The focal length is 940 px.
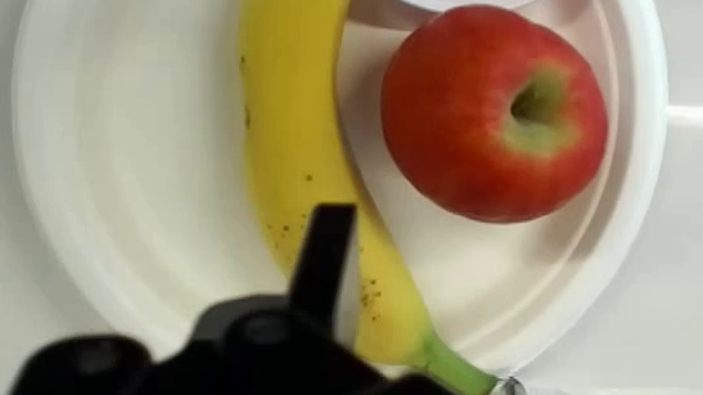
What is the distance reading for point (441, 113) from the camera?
0.279 metres

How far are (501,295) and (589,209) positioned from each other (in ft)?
0.152

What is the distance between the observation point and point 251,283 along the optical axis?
348mm

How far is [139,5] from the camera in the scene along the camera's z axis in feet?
1.075

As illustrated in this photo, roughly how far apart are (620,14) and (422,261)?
115mm

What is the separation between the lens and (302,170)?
1.011ft

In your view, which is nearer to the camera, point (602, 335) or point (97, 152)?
point (97, 152)

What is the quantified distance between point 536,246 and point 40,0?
0.193 meters

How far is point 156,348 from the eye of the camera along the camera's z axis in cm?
33.8

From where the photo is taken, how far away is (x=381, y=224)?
337mm

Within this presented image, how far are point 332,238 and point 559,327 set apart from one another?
228mm

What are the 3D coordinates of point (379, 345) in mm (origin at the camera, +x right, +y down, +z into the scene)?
(10, 50, 323)

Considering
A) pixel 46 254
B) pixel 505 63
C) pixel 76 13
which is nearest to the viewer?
pixel 505 63

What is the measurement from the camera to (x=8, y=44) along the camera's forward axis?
0.330 m

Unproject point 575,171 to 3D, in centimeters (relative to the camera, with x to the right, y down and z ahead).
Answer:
(6.9, -0.8, 28.6)

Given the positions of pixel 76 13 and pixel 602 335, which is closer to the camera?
pixel 76 13

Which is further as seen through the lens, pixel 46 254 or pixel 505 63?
pixel 46 254

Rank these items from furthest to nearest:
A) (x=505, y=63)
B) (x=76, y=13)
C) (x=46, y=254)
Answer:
1. (x=46, y=254)
2. (x=76, y=13)
3. (x=505, y=63)

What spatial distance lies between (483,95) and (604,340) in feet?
0.463

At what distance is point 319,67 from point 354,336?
166 mm

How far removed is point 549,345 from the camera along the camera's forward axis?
13.99 inches

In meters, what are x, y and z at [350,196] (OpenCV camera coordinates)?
(0.000, -0.001, 0.315)

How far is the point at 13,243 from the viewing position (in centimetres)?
34.6
